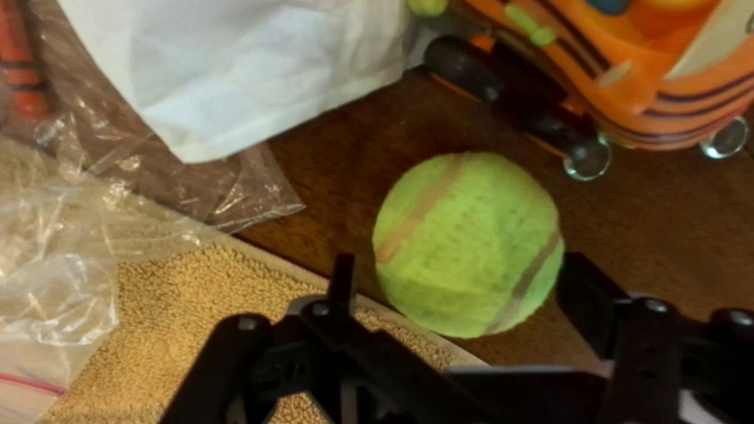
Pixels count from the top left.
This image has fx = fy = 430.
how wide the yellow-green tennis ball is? That'd be about 6.4 cm.
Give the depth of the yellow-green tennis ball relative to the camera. Around 13.7 cm.
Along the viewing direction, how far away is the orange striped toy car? Approximately 10.9 cm.
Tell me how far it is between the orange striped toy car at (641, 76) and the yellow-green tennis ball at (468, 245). The distance is about 6.5 cm.
